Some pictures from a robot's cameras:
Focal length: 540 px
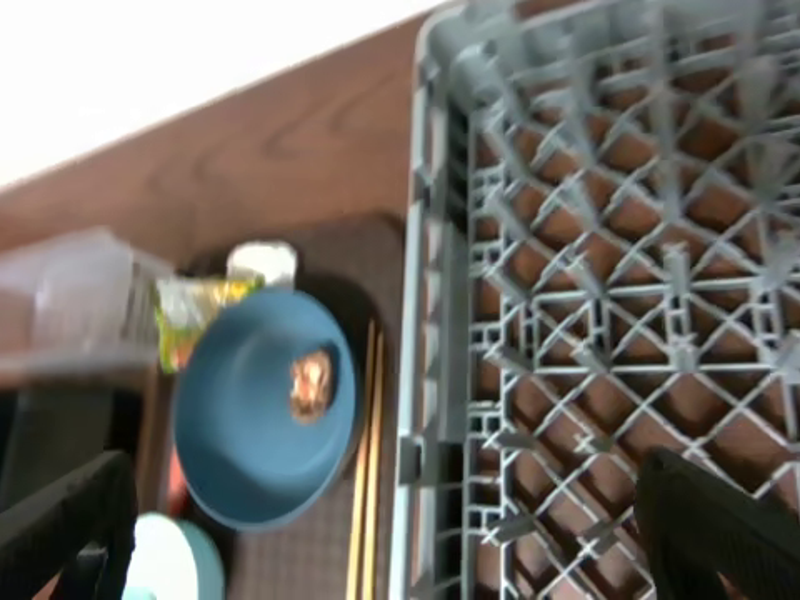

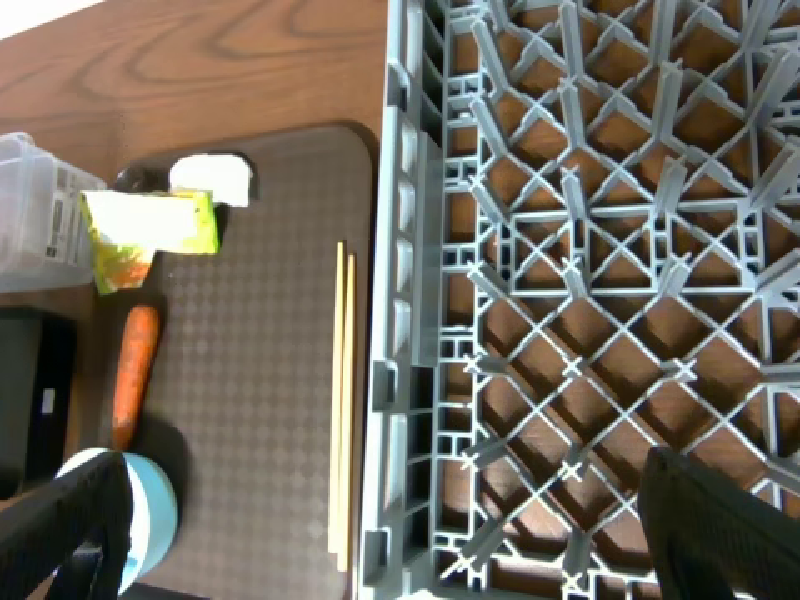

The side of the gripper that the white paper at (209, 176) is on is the left.
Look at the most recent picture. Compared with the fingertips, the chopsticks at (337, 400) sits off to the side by 4.4 centimeters to the left.
